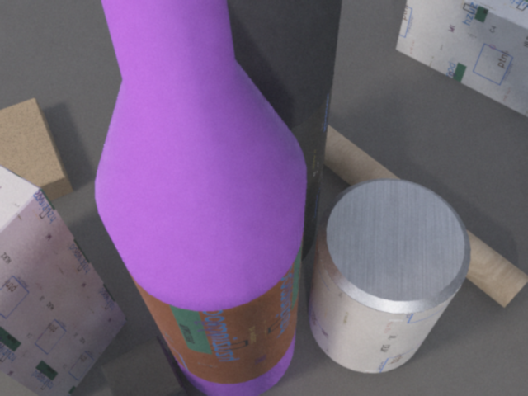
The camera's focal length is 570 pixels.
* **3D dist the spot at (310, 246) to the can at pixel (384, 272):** 0.13 m.
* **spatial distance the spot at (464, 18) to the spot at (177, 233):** 0.34 m.
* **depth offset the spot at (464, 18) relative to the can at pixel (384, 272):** 0.16 m.
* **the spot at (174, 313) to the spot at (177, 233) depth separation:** 0.05 m.
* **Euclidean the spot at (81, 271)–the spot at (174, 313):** 0.09 m.
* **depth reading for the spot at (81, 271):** 0.29 m.
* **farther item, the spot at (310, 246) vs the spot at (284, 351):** The spot at (310, 246).
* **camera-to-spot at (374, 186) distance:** 0.29 m.
